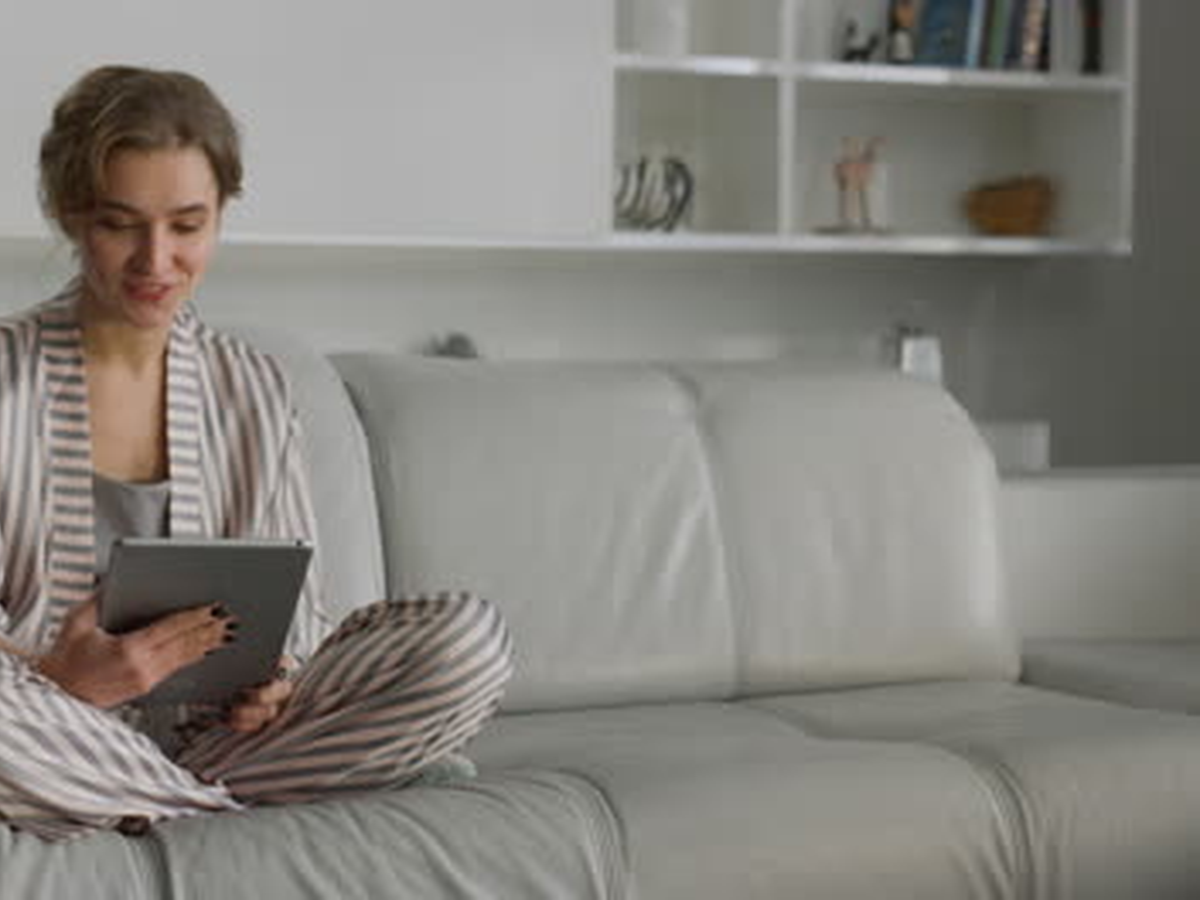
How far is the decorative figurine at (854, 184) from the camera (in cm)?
435.5
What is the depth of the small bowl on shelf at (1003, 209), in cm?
452.0
